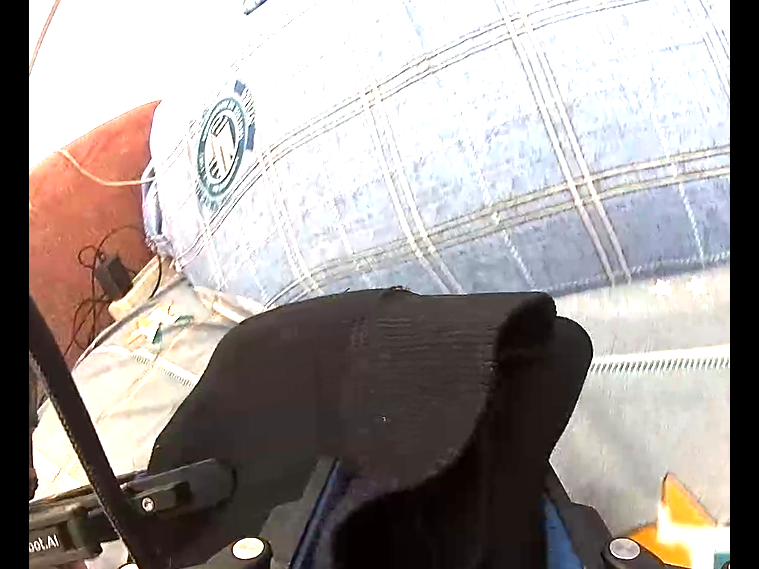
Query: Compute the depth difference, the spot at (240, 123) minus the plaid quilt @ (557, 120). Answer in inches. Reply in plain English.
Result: The depth gap between the plaid quilt @ (557, 120) and the farther spot at (240, 123) is 7.2 inches.
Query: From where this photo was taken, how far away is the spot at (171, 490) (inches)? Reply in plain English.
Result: In this image, the depth of the spot at (171, 490) is roughly 5.4 inches.
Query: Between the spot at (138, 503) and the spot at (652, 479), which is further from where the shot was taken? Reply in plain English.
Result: Between the spot at (652, 479) and the spot at (138, 503), the object deeper in the scene is the spot at (652, 479).
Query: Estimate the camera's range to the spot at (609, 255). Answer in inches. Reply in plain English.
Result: From the lens, the spot at (609, 255) is about 12.1 inches away.
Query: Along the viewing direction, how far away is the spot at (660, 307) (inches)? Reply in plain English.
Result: From where the picture was taken, the spot at (660, 307) is about 10.4 inches away.
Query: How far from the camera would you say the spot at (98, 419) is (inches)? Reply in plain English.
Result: The picture puts the spot at (98, 419) at a depth of 16.6 inches.
